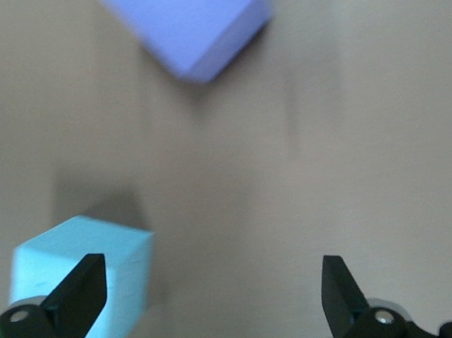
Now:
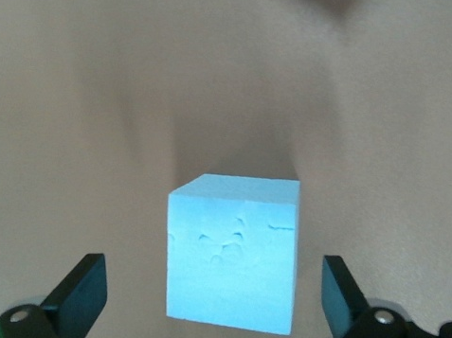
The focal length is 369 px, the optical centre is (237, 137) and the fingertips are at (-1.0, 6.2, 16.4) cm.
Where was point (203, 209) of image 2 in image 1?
[43, 262]
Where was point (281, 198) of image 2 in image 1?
[122, 249]
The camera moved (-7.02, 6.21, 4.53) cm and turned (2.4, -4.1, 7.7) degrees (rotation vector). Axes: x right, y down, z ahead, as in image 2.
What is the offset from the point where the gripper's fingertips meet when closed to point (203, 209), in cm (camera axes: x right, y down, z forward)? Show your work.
Match in image 1: (43, 262)
Lens distortion: small
Corrected for the turn = (43, 262) rotated by (-2.4, 4.1, -7.7) degrees = (92, 298)
Disparity in x = 92 - 203 = -111 px
Pixels from centre = 92 - 237 = -145 px
Depth = (focal length · move right - pixels from centre · move ahead) / disparity = (369 · (-7.02) - (-145) · 4.53) / (-111) = (-2590.38 - (-656.85)) / (-111) = -1933.53 / (-111) = 17.4 cm
Right of the camera = (x - centre x) · depth / focal length = (203 - 237) · 17.4 / 369 = -1.6 cm
Down from the camera = (y - centre y) · depth / focal length = (209 - 137) · 17.4 / 369 = 3.4 cm
Offset = (right, down, depth) - fingertips = (-1.6, 3.4, 17.4) - (-1.0, 6.2, 16.4) = (-0.6, -2.8, 1.0) cm
Between the fingers? no
